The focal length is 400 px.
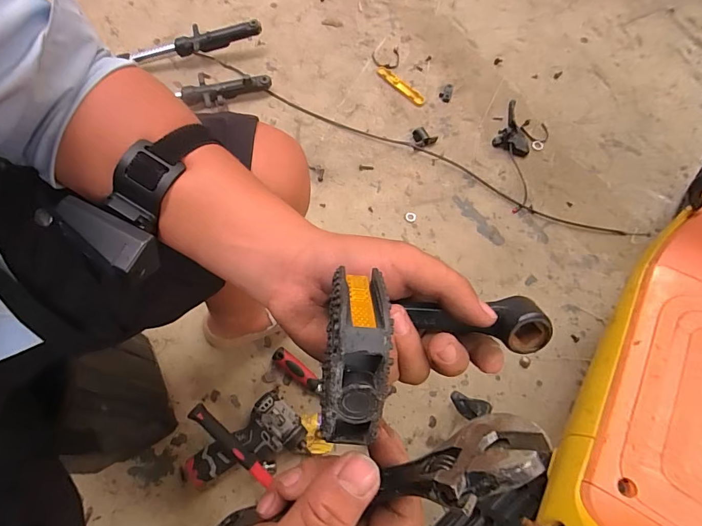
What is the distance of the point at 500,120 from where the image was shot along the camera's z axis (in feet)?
3.57

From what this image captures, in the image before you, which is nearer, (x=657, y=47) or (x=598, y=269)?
(x=598, y=269)

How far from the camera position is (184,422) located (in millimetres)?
760

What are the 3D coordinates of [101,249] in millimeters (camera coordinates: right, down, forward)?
(-159, -9, 239)

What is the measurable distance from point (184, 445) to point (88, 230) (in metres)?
0.65

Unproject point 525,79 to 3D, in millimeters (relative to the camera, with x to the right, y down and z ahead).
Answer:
(465, -501, 1153)

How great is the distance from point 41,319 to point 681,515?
0.70 m

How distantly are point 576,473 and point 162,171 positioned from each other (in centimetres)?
57.8

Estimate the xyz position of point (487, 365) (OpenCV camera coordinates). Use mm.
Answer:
(74, 57, 233)

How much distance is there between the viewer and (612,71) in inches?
48.10

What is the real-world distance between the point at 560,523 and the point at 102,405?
1.924 feet

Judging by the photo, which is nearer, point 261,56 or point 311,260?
point 311,260

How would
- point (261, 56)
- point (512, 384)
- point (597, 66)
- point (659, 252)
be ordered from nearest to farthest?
point (659, 252) < point (512, 384) < point (261, 56) < point (597, 66)

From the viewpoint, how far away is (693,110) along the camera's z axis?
3.893 feet

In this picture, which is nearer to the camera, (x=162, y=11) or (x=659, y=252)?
(x=659, y=252)

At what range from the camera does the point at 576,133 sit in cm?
111.2

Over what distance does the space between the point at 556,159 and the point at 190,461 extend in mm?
1081

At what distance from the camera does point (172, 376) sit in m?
0.78

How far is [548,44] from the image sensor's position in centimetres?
123.5

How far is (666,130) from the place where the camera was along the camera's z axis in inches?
45.34

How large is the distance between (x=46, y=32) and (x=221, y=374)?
2.247 feet

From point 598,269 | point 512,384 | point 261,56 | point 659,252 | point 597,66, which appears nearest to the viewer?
point 659,252

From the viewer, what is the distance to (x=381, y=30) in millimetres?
1162
